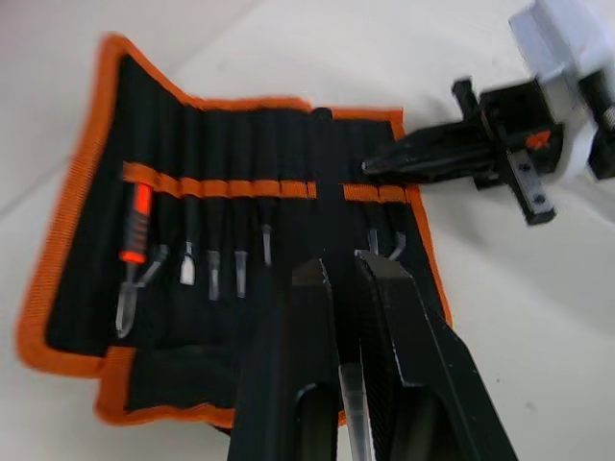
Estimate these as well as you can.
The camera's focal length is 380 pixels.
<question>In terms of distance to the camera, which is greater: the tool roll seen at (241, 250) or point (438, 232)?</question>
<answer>point (438, 232)</answer>
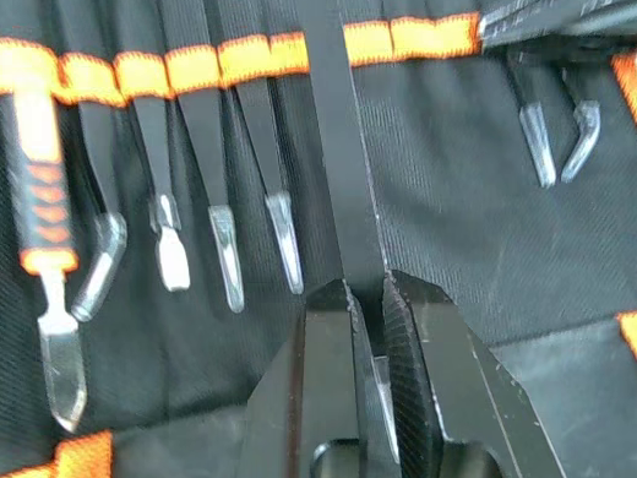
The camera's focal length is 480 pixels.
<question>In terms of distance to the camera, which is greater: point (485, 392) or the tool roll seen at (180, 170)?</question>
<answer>tool roll seen at (180, 170)</answer>
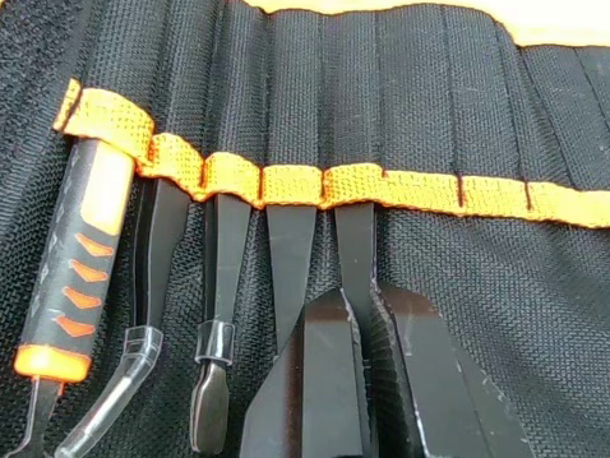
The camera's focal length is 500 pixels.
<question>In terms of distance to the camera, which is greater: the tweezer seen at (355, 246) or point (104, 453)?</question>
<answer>tweezer seen at (355, 246)</answer>
